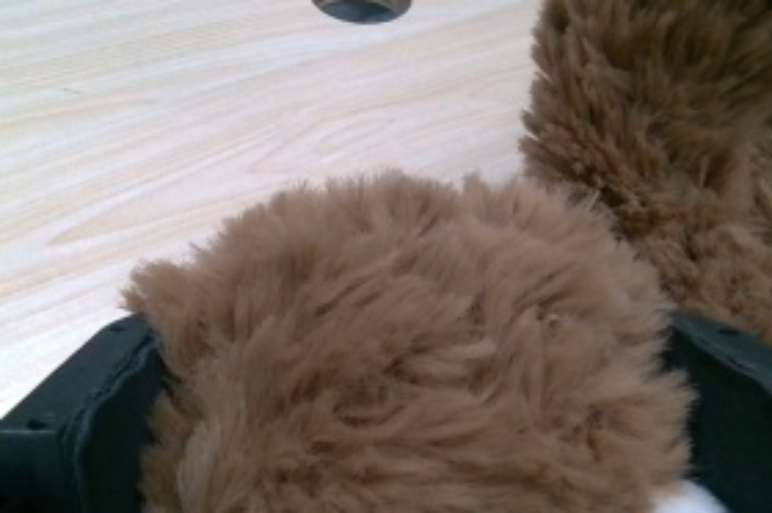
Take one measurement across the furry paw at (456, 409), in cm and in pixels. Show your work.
Physical span ≈ 7.6 cm
Opposite edges: (155, 409), (687, 409)
Span in the image = 687 − 155 = 532 px
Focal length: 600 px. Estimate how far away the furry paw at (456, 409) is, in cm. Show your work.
Distance = focal length × physical span / span in the image = 600 × 7.6 / 532 = 8.6 cm
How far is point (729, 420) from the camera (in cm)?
8.0
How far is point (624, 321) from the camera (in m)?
0.09
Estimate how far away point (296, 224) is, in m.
0.09
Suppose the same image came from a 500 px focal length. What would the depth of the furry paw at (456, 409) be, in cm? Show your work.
Distance = focal length × physical span / span in the image = 500 × 7.6 / 532 = 7.1 cm
